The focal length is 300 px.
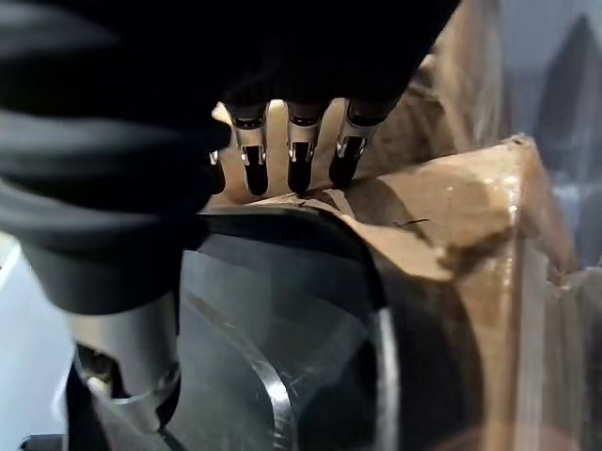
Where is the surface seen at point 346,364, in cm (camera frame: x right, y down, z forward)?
(2.7, 5.5, 13.2)

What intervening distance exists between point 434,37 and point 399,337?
72 millimetres

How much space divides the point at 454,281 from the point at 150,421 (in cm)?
10.4

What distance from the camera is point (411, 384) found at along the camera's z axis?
0.075m

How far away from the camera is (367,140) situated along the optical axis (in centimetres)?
11.8

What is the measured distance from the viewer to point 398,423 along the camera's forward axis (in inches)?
2.66

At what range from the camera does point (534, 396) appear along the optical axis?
0.265 feet

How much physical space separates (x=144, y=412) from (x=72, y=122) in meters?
0.070

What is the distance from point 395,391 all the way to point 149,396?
0.199ft

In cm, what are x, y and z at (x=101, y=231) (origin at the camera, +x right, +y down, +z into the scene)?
(-3.0, -0.1, 4.9)

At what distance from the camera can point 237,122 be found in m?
0.117

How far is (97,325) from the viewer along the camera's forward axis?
0.061 metres

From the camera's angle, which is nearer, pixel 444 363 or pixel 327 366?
pixel 444 363

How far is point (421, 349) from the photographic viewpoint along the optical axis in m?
0.083

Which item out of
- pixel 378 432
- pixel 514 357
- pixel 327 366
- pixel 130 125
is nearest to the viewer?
pixel 130 125

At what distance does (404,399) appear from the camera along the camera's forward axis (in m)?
0.072

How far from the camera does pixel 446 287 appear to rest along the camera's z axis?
10.6cm

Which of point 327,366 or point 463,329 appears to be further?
point 327,366

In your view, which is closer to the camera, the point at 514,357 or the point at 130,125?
the point at 130,125

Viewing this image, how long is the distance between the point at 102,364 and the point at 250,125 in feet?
0.309

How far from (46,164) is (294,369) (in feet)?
0.437

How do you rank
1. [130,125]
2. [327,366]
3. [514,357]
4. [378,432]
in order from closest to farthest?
[130,125], [378,432], [514,357], [327,366]

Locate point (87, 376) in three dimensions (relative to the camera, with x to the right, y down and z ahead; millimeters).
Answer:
(-46, 31, 68)
